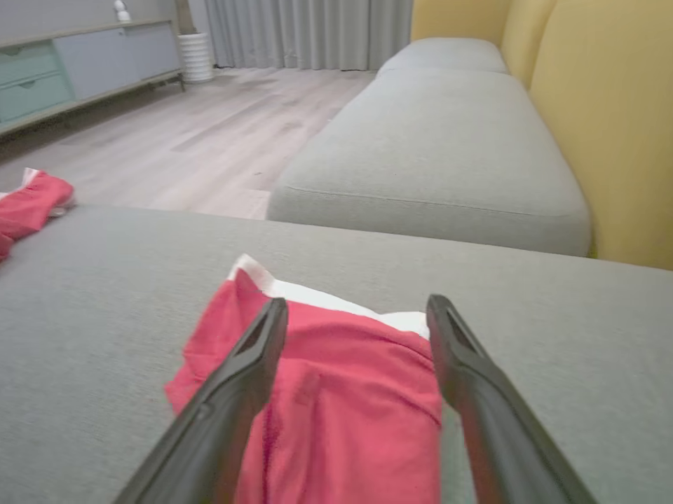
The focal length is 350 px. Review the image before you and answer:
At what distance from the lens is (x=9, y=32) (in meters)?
2.042

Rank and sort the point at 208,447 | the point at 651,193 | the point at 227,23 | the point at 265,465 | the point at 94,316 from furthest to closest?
1. the point at 227,23
2. the point at 651,193
3. the point at 94,316
4. the point at 265,465
5. the point at 208,447

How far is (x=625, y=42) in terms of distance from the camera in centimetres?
58.3

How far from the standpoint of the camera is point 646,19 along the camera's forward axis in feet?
1.744

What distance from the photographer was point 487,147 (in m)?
0.671

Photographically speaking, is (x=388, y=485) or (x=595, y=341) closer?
(x=388, y=485)

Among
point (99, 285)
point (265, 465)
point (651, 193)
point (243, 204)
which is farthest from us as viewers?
point (243, 204)

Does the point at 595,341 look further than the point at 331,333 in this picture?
Yes

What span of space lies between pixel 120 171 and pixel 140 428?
1.724 m

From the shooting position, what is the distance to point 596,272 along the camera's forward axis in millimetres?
343

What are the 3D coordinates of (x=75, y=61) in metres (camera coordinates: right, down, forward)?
(-1.496, -1.094, 2.069)

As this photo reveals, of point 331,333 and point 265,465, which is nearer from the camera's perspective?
point 265,465

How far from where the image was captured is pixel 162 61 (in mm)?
2728

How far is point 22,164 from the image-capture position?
70.65 inches

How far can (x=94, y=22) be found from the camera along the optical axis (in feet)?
8.321

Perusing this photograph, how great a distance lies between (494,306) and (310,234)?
22.1 centimetres

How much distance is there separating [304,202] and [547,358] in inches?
18.31

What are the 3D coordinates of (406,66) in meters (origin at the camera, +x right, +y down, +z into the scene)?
(0.291, -0.769, 1.478)

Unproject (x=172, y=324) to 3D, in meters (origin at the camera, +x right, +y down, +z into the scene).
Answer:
(-0.139, 0.062, 0.294)

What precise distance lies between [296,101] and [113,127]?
1.181m

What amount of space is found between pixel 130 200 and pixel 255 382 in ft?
5.004

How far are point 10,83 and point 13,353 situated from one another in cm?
222.1

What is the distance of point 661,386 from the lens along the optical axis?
0.225 meters
